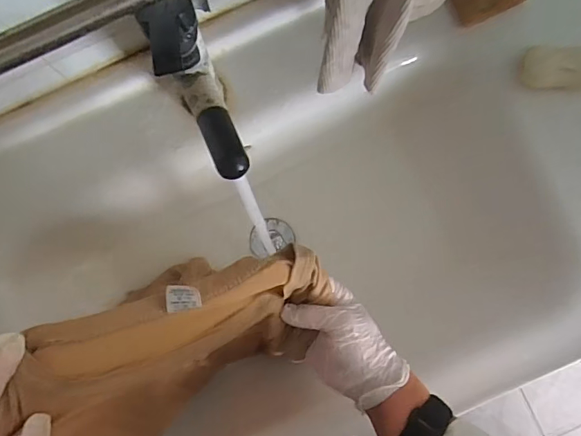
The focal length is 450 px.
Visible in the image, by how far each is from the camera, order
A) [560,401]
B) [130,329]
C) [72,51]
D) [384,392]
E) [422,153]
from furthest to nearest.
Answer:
[560,401], [422,153], [72,51], [384,392], [130,329]

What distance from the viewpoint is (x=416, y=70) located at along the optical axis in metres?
0.573

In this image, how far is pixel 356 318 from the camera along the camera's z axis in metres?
0.364

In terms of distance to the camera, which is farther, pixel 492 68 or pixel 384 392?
pixel 492 68

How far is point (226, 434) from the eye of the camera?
0.488 m

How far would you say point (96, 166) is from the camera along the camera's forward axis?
52.0cm

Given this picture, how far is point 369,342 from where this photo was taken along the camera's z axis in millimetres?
359

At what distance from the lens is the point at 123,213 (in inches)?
22.44

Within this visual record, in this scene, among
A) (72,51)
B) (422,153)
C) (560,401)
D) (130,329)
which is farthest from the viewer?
(560,401)

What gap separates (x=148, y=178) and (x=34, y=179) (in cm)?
12.0

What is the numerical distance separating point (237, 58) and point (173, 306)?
1.014ft

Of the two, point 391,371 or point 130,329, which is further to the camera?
point 391,371

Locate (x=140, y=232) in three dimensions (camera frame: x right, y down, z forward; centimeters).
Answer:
(-20.3, 2.2, 61.3)

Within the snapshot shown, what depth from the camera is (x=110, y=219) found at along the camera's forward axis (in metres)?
0.565

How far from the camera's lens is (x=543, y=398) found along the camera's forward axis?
1212 mm

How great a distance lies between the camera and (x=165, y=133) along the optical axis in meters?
0.531

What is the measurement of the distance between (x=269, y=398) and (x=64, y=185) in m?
0.333

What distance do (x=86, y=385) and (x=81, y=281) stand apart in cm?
30.4

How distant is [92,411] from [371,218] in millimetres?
442

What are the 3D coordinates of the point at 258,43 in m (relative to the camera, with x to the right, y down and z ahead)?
(-0.035, -0.188, 0.521)

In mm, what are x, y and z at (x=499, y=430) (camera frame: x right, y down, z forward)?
(562, 575, 1175)

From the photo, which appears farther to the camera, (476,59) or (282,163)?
(282,163)

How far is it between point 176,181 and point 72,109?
0.134 meters
